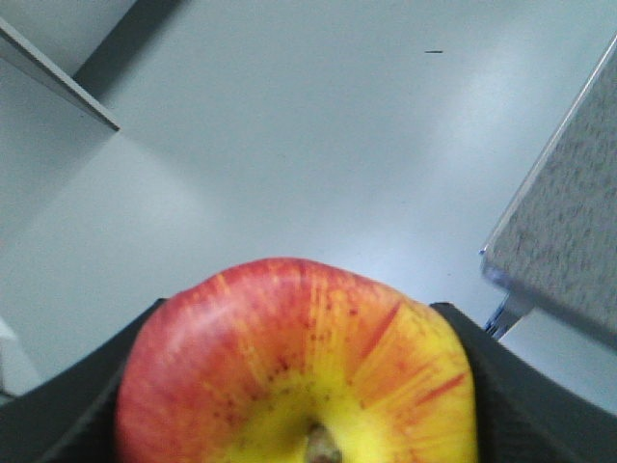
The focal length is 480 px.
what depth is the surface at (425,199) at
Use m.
1.18 meters

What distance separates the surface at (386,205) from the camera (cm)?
119 centimeters

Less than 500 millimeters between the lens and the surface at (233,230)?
No

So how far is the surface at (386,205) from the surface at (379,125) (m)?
0.24 meters

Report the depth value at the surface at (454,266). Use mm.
1100 millimeters

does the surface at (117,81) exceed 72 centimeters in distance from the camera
Yes

